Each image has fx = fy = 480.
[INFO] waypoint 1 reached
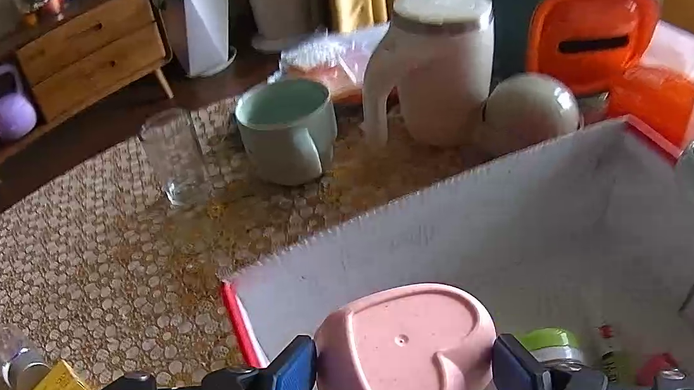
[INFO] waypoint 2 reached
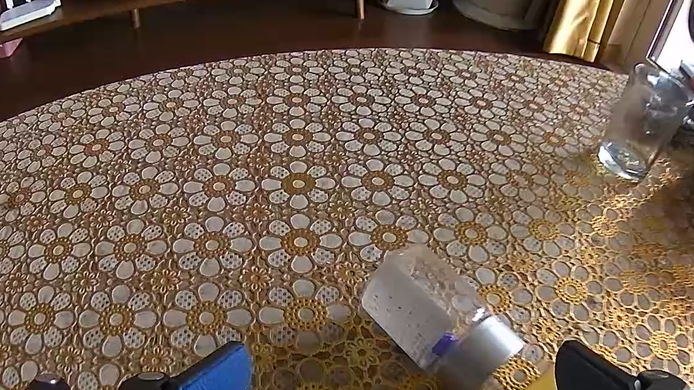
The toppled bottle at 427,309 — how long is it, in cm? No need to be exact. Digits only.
7

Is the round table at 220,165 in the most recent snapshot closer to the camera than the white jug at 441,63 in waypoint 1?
yes

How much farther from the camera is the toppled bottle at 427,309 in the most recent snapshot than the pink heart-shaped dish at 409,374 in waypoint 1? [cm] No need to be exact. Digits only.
5

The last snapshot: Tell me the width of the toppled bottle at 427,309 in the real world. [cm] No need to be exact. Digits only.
4

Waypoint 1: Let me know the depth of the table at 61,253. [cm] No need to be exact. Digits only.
38

